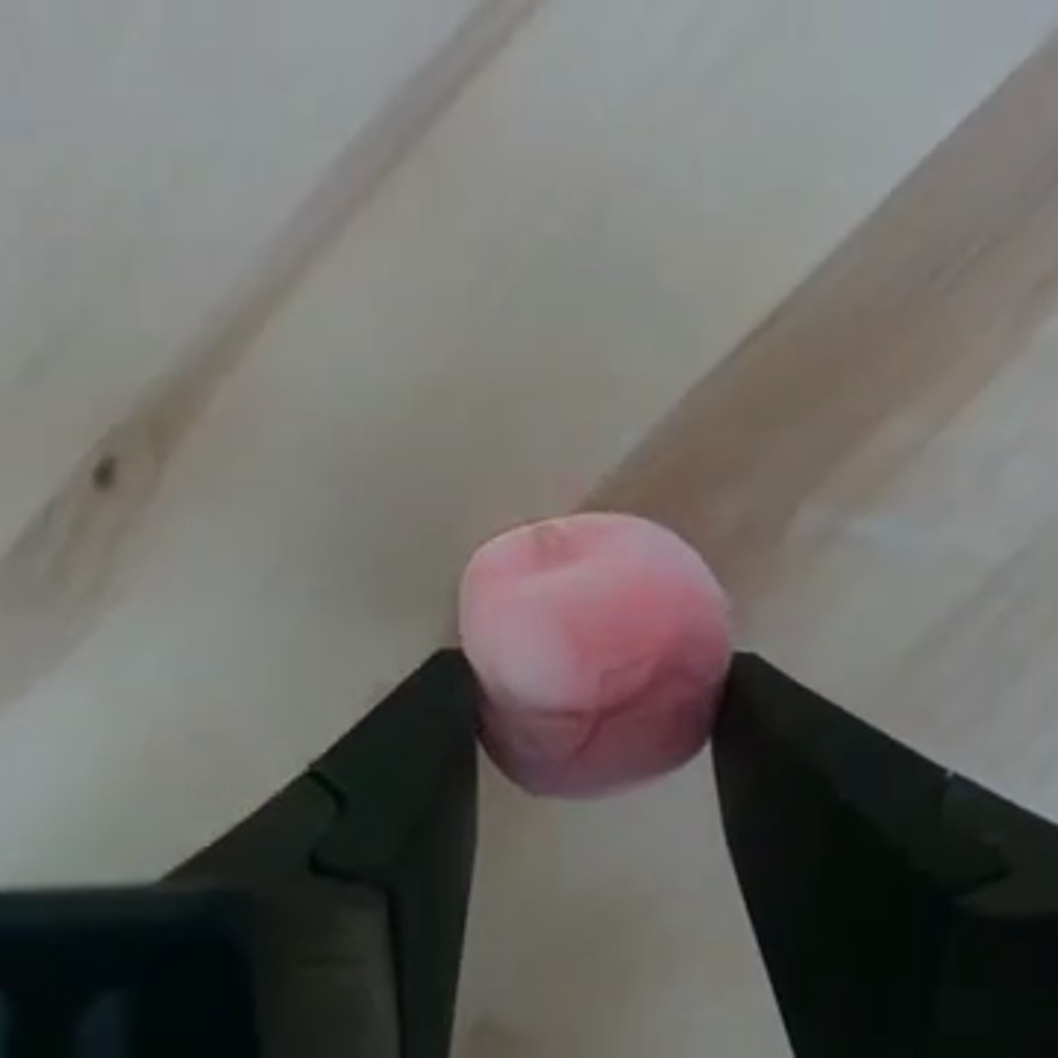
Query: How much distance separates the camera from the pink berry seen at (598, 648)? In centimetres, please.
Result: 9.7 centimetres
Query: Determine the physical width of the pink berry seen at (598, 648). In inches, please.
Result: 1.1 inches
